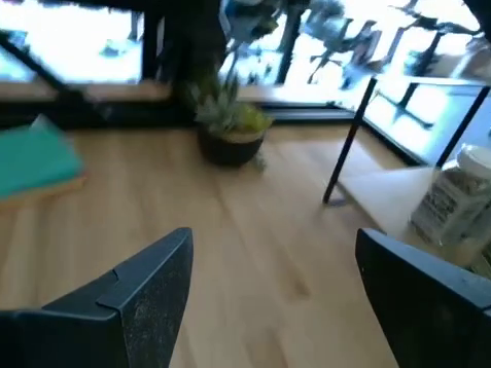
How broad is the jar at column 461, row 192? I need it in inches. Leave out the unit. 2.1
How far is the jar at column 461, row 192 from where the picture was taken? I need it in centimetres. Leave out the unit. 32.5
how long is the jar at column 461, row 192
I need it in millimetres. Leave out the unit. 110
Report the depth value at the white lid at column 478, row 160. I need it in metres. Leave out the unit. 0.311
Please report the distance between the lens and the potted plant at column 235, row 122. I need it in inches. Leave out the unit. 17.6
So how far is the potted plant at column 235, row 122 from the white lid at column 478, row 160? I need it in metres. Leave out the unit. 0.276
